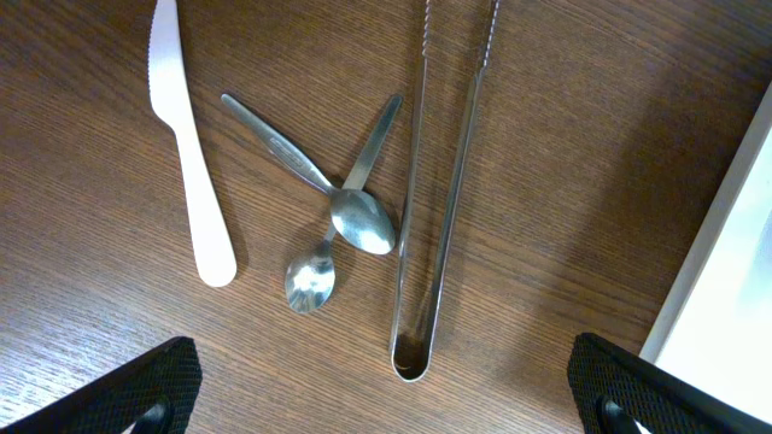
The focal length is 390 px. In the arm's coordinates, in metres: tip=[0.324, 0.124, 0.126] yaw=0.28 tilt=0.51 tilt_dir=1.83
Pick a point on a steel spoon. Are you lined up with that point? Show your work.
Steel spoon: at (360, 217)
Where the gripper would land: (382, 287)
Error right in the picture ≈ -0.012 m
Error up in the picture ≈ 0.040 m
Picture right, in the arm's axes = (cos(yaw), sin(yaw)) = (cos(0.28), sin(0.28)) = (0.961, 0.276)
Picture up, in the arm's axes = (-sin(yaw), cos(yaw)) = (-0.276, 0.961)
Move = error right × picture right + error up × picture up = -0.012 × (0.961, 0.276) + 0.040 × (-0.276, 0.961) = (-0.023, 0.035) m
New position = tip + move = (0.324, 0.124) + (-0.023, 0.035) = (0.301, 0.159) m
Distance to move = √((-0.023)² + 0.035²) = 0.042 m
Lined up (within 0.02 m)? 0.042 ≥ 0.02, so no
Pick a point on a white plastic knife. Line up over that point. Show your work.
White plastic knife: at (170, 100)
Where the gripper would land: (382, 287)
Error right in the picture ≈ -0.123 m
Error up in the picture ≈ 0.107 m
Picture right, in the arm's axes = (cos(yaw), sin(yaw)) = (cos(0.28), sin(0.28)) = (0.961, 0.276)
Picture up, in the arm's axes = (-sin(yaw), cos(yaw)) = (-0.276, 0.961)
Move = error right × picture right + error up × picture up = -0.123 × (0.961, 0.276) + 0.107 × (-0.276, 0.961) = (-0.148, 0.069) m
New position = tip + move = (0.324, 0.124) + (-0.148, 0.069) = (0.176, 0.193) m
Distance to move = √((-0.148)² + 0.069²) = 0.163 m
Lined up before moving (within 0.02 m)? 0.163 ≥ 0.02, so no
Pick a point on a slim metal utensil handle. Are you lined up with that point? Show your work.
Slim metal utensil handle: at (411, 373)
Where the gripper would land: (382, 287)
Error right in the picture ≈ 0.018 m
Error up in the picture ≈ -0.050 m
Picture right, in the arm's axes = (cos(yaw), sin(yaw)) = (cos(0.28), sin(0.28)) = (0.961, 0.276)
Picture up, in the arm's axes = (-sin(yaw), cos(yaw)) = (-0.276, 0.961)
Move = error right × picture right + error up × picture up = 0.018 × (0.961, 0.276) + (-0.050) × (-0.276, 0.961) = (0.031, -0.043) m
New position = tip + move = (0.324, 0.124) + (0.031, -0.043) = (0.355, 0.081) m
Distance to move = √(0.031² + (-0.043)²) = 0.053 m
Lined up (within 0.02 m)? 0.053 ≥ 0.02, so no
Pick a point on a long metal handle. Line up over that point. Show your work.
Long metal handle: at (291, 156)
Where the gripper would land: (382, 287)
Error right in the picture ≈ -0.053 m
Error up in the picture ≈ 0.077 m
Picture right, in the arm's axes = (cos(yaw), sin(yaw)) = (cos(0.28), sin(0.28)) = (0.961, 0.276)
Picture up, in the arm's axes = (-sin(yaw), cos(yaw)) = (-0.276, 0.961)
Move = error right × picture right + error up × picture up = -0.053 × (0.961, 0.276) + 0.077 × (-0.276, 0.961) = (-0.072, 0.059) m
New position = tip + move = (0.324, 0.124) + (-0.072, 0.059) = (0.252, 0.183) m
Distance to move = √((-0.072)² + 0.059²) = 0.093 m
Lined up before moving (within 0.02 m)? 0.093 ≥ 0.02, so no
